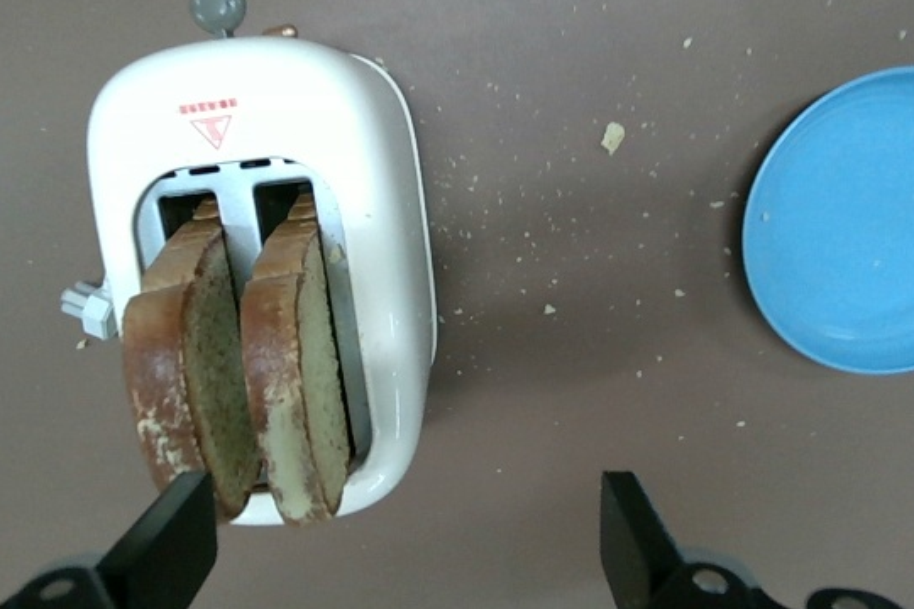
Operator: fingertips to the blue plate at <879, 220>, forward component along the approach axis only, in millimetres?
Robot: 274
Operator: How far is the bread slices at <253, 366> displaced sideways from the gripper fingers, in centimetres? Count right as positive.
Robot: -5.3
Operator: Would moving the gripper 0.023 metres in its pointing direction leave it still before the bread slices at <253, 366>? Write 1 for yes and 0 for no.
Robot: 1
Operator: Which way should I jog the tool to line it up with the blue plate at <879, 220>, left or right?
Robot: right
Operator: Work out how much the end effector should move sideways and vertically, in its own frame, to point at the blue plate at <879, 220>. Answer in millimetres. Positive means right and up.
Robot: 295, 50
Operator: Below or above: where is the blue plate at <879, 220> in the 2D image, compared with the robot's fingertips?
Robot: above
